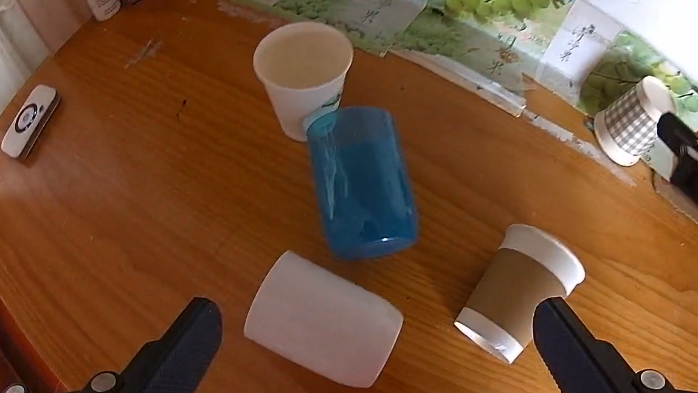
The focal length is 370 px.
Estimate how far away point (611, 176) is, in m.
0.338
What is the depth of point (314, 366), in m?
0.216
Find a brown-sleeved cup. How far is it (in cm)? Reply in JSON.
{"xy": [532, 269], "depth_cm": 22.7}
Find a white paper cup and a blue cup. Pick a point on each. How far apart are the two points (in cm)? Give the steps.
White paper cup: pixel (303, 62), depth ≈ 26.2 cm
Blue cup: pixel (364, 191), depth ≈ 24.8 cm
Gap across the image ≈ 10.6 cm
Depth gap = 26.2 - 24.8 = 1.4 cm
Total distance = sqrt(gap across the image^2 + depth gap^2) = sqrt(10.6^2 + 1.4^2) = 10.7 cm
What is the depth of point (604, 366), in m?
0.068
